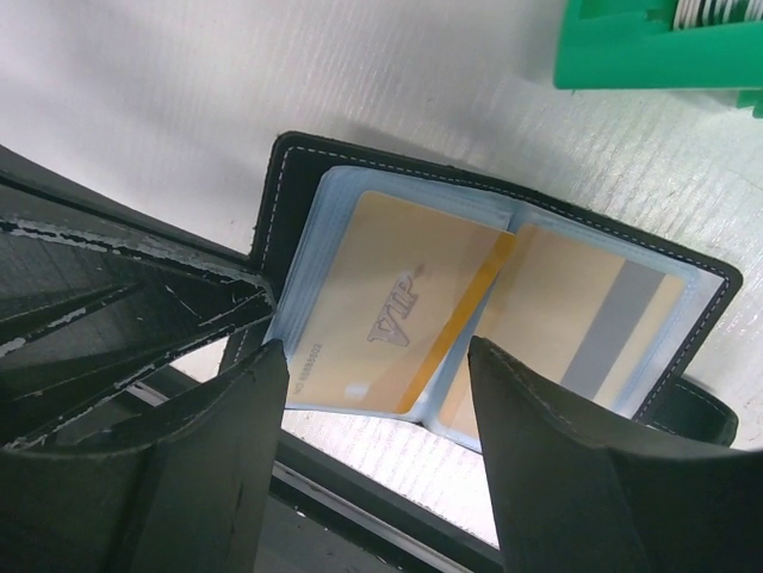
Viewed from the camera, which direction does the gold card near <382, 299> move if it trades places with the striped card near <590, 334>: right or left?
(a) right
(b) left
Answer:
(a)
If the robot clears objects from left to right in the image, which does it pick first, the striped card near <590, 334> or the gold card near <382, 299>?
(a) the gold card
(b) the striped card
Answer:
(a)
